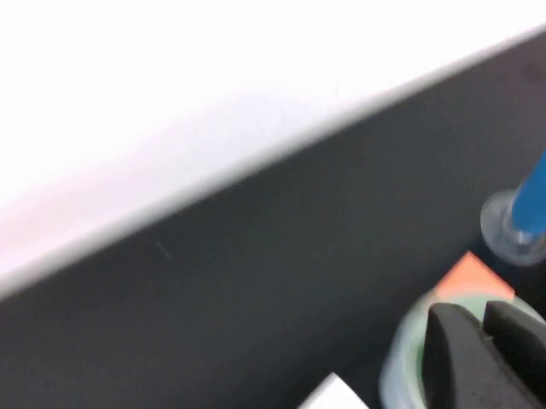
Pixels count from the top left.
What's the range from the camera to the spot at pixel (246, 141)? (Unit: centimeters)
The depth is 40.6 centimeters.
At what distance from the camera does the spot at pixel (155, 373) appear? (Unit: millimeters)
Looks like 368 millimeters.
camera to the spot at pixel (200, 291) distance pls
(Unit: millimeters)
About 394 millimeters from the camera.
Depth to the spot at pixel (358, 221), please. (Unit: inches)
About 16.5 inches.
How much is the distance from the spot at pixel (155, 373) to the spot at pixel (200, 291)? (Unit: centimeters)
Around 6.5 centimeters.
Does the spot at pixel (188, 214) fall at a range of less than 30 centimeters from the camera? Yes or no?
no
